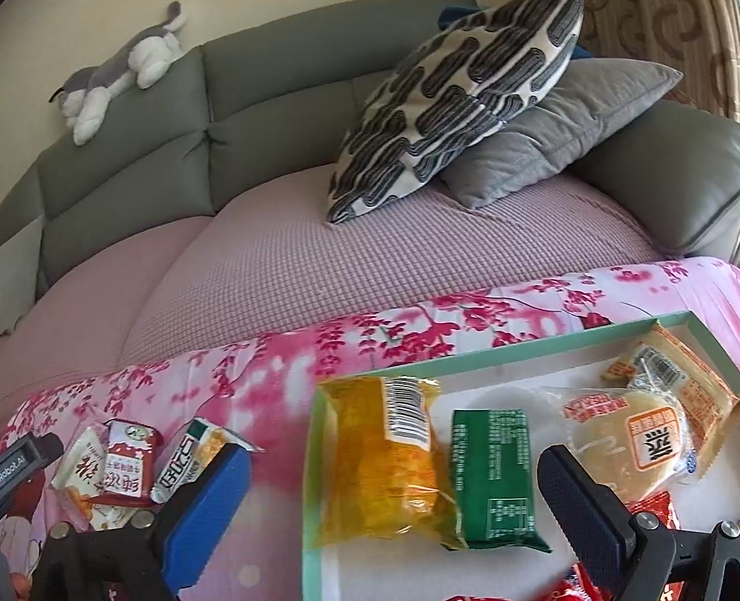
how far away is point (288, 550) from the camera in this shot
[centimetres] 15.0 cm
distance from camera to point (482, 581) in centimetres? 11.7 cm
Measure point (123, 186) to point (287, 374), straight line. [centimetres] 90.9 cm
is point (372, 451) nearer to camera compared to point (470, 600) no
Could you work out the distance between point (470, 600) and point (602, 243) in centimetres? 37.9 cm
